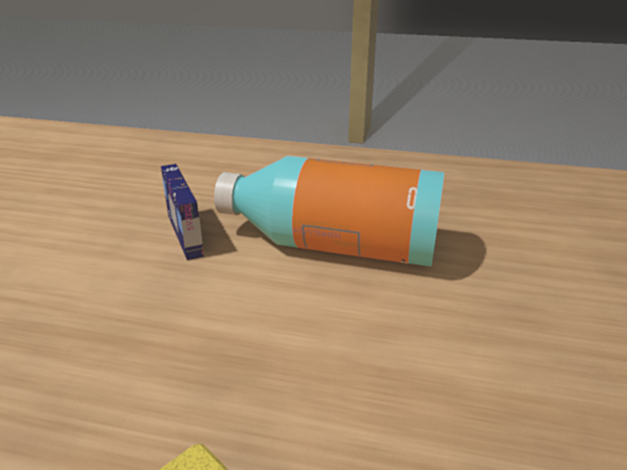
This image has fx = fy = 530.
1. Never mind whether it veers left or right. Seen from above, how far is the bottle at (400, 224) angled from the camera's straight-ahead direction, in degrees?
75 degrees
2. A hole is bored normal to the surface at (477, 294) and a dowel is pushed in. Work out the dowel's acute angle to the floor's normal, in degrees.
0 degrees
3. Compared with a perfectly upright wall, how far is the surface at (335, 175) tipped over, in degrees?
68 degrees
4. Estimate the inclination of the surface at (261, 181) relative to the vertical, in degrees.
44 degrees
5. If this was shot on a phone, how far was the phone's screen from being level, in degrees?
60 degrees
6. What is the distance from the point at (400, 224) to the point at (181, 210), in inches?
6 in
